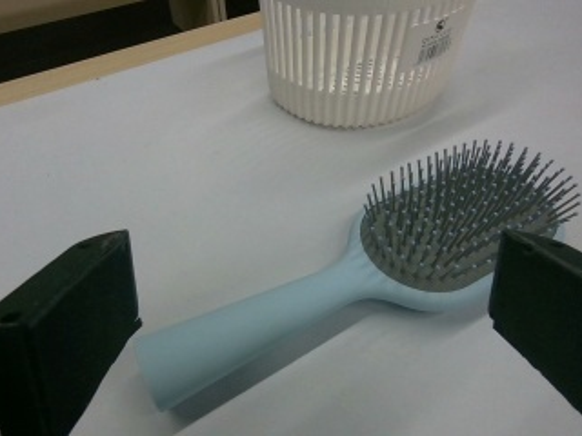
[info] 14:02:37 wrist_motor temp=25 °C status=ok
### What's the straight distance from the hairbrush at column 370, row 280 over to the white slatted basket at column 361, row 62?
Roughly 0.14 metres

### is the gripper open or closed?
it's open

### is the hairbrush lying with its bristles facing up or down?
the hairbrush is lying with its bristles facing up.

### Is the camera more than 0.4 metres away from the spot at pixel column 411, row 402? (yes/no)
No

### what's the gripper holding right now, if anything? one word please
nothing

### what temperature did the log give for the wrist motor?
the log gave the wrist motor temperature as 25 °c.

